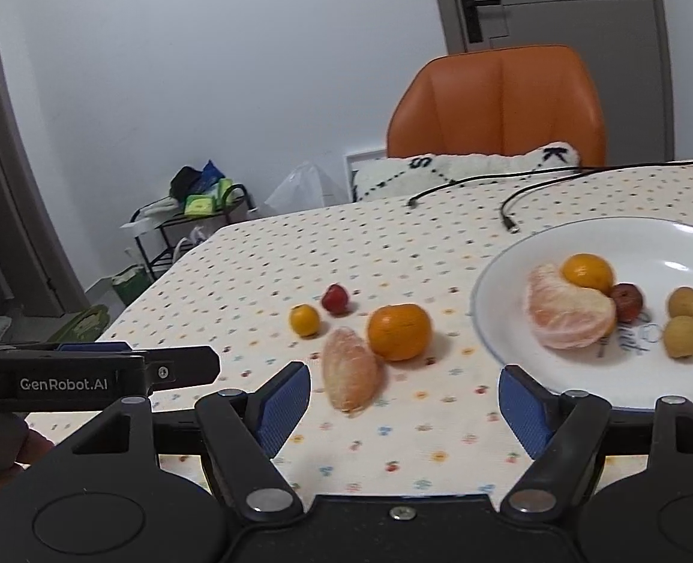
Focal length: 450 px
Query: Pixel (243, 81) is it farther from camera than pixel (408, 464)? Reply YES or NO.
Result: YES
Query: Pixel (243, 20) is it farther from camera than pixel (653, 39)? Reply YES or NO.
Result: YES
Query: Pixel (650, 28) is it farther from camera than pixel (229, 151)? Reply YES or NO.
Result: NO
Query: depth from camera for pixel (128, 162)
(Unit: feet) Reply in plain English.
Result: Close to 7.1ft.
Query: Give an estimate of the distance between pixel (653, 39) and pixel (128, 162). (Unit: feet) Reply in plain English.
Result: It comes to 8.3ft.
Query: What distance is there between pixel (408, 464) and pixel (243, 20), in feet? Reply in plain English.
Result: It comes to 6.3ft.
